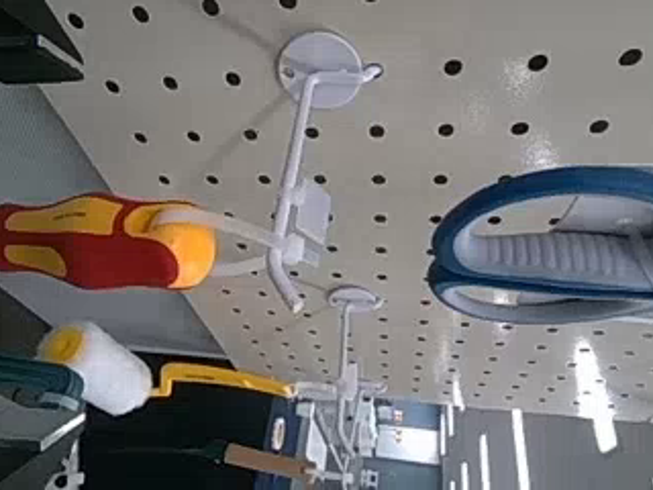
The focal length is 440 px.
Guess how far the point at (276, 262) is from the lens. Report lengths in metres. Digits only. 0.123
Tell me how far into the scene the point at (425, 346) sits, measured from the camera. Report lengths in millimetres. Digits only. 360
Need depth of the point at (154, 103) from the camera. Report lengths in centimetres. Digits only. 19.6
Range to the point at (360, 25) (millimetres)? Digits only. 158
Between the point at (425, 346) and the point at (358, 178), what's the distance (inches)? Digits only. 7.6
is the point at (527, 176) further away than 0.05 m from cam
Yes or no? yes
